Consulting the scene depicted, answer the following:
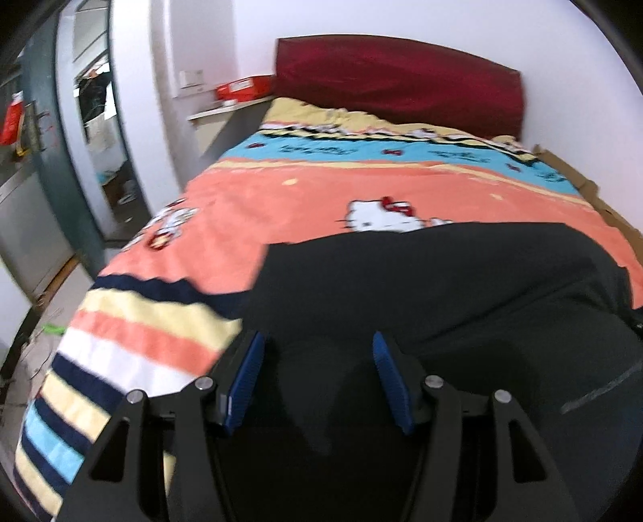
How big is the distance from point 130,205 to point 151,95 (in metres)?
1.57

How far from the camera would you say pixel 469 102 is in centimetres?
90.3

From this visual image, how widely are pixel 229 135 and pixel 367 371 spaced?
1216 mm

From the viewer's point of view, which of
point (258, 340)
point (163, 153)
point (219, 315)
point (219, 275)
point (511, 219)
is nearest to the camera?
point (258, 340)

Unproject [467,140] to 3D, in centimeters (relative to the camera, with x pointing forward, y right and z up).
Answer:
(85.5, 67.9, 58.9)

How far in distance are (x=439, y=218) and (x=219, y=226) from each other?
1.324 ft

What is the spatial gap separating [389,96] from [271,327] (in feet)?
4.33

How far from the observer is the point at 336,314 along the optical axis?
138 millimetres

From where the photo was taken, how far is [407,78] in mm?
913

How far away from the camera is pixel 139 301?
27.0 centimetres

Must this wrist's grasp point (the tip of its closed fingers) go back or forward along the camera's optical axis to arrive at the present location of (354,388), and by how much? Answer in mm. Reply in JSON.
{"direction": "back", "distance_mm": 28}

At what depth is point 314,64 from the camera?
37.15 inches

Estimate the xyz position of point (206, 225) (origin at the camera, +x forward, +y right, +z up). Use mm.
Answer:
(401, -197, 80)

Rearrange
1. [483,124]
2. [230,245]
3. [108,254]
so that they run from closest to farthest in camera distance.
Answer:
1. [230,245]
2. [483,124]
3. [108,254]

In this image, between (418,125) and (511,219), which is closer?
(511,219)

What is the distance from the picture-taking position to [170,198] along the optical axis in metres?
0.97

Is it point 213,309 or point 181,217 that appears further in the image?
point 181,217

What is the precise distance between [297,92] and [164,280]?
3.990ft

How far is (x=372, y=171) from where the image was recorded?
60.4 centimetres

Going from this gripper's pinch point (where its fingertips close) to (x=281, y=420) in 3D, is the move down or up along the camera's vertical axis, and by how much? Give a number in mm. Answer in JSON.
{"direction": "down", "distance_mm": 32}

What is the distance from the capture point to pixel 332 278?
0.518ft

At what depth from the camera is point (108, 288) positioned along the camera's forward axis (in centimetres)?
29.2

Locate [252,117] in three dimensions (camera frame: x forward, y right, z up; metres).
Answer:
(1.050, -0.334, 0.779)

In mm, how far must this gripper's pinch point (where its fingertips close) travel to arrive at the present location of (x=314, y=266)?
54

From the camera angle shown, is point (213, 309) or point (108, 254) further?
point (108, 254)

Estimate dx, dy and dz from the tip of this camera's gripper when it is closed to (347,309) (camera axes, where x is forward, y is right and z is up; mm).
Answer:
(9, 17, 13)

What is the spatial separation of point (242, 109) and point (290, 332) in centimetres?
120.2
